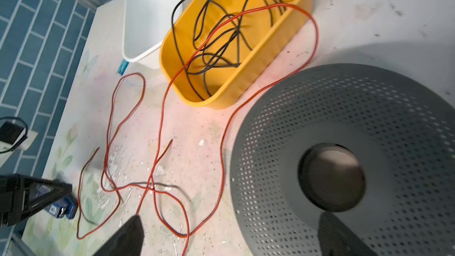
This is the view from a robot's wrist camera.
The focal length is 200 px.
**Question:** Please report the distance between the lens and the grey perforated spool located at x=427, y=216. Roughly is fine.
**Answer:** 6 in

